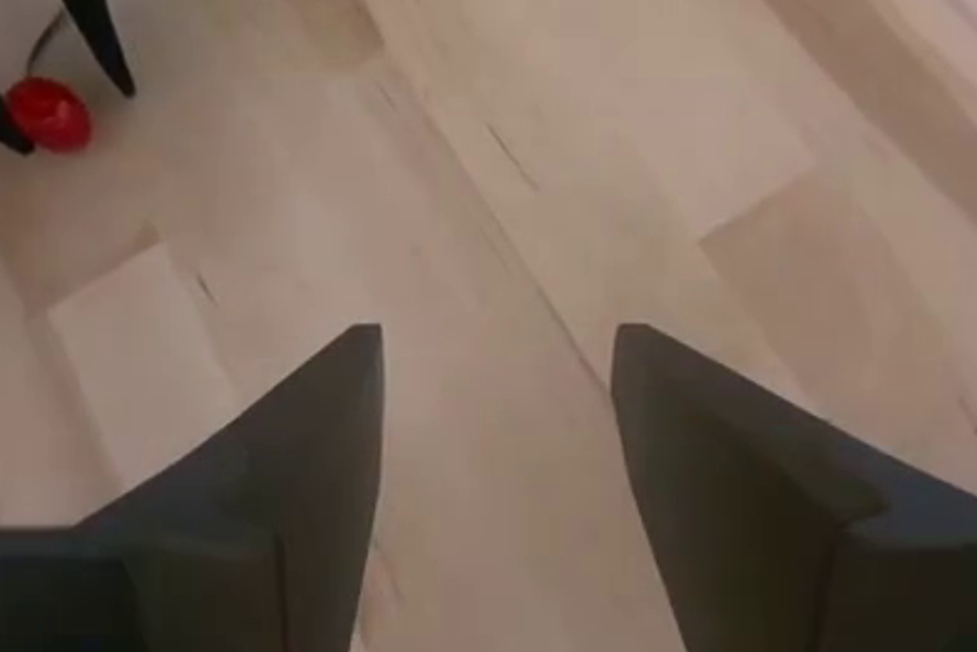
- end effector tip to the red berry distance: 7.7 inches
